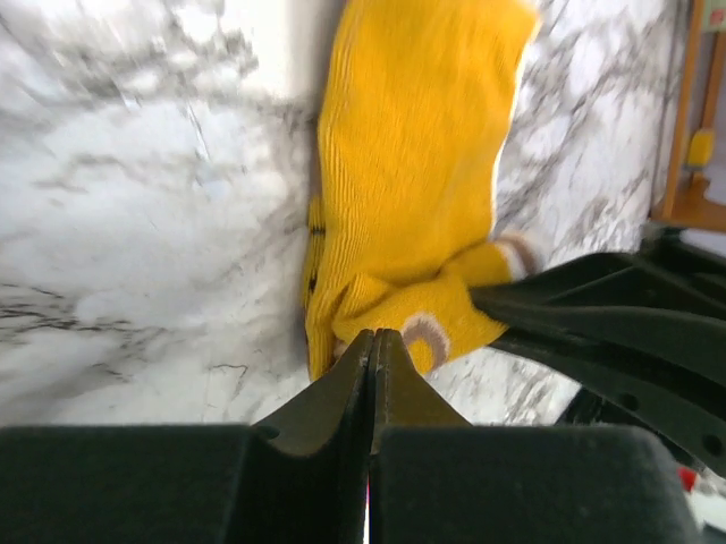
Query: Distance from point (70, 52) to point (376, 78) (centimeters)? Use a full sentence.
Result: The Euclidean distance from point (376, 78) to point (70, 52) measures 9.5 centimeters.
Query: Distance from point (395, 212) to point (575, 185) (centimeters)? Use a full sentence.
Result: The Euclidean distance from point (575, 185) to point (395, 212) measures 25.0 centimeters.
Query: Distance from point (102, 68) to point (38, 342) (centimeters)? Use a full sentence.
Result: The Euclidean distance from point (38, 342) to point (102, 68) measures 7.1 centimeters.
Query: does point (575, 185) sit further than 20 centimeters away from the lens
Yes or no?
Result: yes
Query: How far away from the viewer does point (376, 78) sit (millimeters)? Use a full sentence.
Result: In this image, the depth of point (376, 78) is roughly 179 millimeters.
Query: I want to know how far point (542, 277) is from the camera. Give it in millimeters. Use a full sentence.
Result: From the viewpoint of this photo, point (542, 277) is 228 millimeters away.
